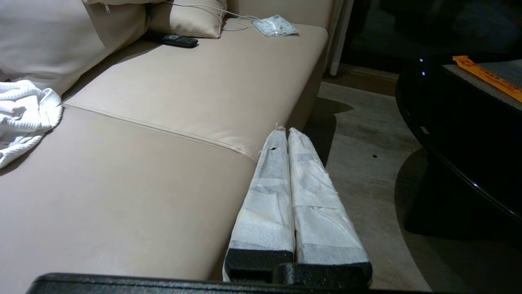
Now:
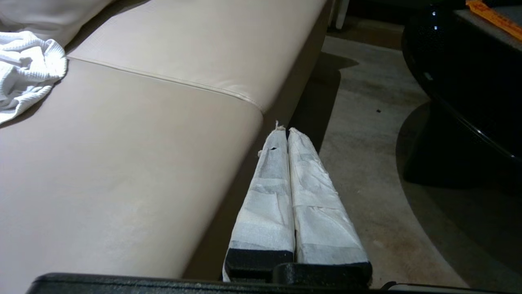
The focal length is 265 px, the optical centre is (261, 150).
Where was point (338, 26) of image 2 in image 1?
[333, 72]
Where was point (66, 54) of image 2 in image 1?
[62, 102]
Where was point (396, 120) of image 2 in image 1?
[393, 165]
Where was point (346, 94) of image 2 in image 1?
[342, 139]
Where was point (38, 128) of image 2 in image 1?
[19, 182]
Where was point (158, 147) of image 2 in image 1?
[146, 205]
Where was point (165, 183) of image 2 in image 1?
[150, 248]
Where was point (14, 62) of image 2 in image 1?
[7, 112]
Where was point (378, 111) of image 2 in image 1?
[374, 156]
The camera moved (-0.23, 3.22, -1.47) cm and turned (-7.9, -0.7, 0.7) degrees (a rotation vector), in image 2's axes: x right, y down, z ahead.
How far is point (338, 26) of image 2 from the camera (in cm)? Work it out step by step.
In image 1: (333, 72)
Lens distortion: small
With the camera's turn undone = (333, 72) rotated by (7.9, 0.7, -0.7) degrees = (339, 29)
Disparity in y = 29 - 26 = 3 px, too small to triangulate
Estimated depth: about 164.6 cm
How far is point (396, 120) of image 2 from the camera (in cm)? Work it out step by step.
In image 1: (393, 165)
Lens distortion: small
With the camera's turn undone = (393, 165) rotated by (7.9, 0.7, -0.7) degrees = (397, 127)
Disparity in y = 127 - 120 = 7 px, too small to triangulate
Estimated depth: about 109.7 cm
